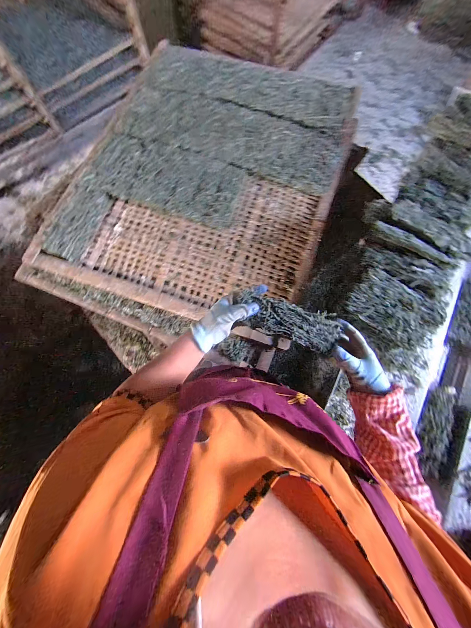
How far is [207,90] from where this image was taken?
76.5 cm

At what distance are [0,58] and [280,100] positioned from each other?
193.4 centimetres

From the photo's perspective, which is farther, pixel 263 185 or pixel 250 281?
pixel 263 185

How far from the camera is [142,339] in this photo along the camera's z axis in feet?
2.597

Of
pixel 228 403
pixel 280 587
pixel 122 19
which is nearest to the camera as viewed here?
pixel 280 587

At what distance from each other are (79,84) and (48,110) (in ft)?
1.018

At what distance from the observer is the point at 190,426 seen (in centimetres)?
22.7

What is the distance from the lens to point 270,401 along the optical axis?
28.4cm

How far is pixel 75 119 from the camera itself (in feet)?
5.968

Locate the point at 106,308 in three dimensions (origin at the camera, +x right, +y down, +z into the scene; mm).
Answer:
(-377, -15, 642)

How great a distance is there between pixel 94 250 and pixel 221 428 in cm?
64.4

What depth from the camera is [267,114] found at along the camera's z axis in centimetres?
73.8

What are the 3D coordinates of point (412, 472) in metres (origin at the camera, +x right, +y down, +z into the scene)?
(0.284, 0.254, 0.353)

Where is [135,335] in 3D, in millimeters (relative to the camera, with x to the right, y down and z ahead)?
(-362, 76, 797)

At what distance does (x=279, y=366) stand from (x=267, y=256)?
1.046ft

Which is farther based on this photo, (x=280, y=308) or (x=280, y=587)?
(x=280, y=308)

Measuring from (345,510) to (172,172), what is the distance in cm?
81.4

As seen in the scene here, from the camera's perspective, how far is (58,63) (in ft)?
5.232

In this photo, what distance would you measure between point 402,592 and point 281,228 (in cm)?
68.4

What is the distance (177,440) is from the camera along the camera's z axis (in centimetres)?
20.7

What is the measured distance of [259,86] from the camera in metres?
0.769

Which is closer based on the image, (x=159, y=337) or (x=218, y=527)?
(x=218, y=527)

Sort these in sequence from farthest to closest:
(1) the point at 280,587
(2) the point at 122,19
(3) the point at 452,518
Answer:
(2) the point at 122,19, (3) the point at 452,518, (1) the point at 280,587
